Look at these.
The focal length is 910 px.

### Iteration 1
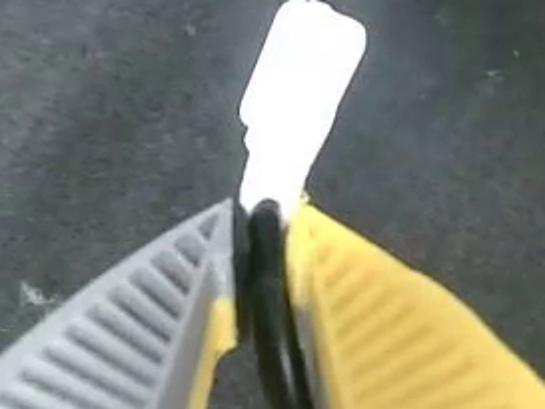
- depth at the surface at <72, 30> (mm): 196
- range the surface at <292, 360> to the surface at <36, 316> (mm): 115

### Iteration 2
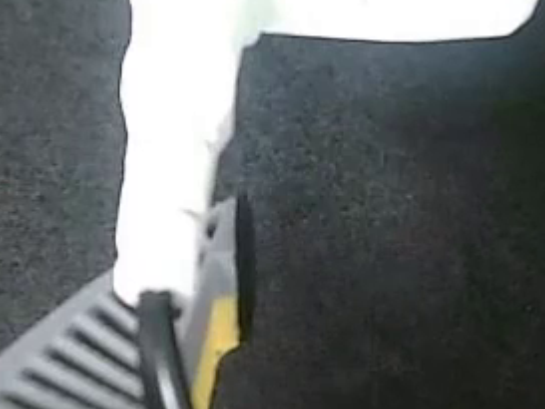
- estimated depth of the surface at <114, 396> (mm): 96
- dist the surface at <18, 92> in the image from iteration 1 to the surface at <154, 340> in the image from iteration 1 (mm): 113
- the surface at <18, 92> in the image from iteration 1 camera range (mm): 202
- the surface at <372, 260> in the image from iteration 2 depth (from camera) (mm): 160
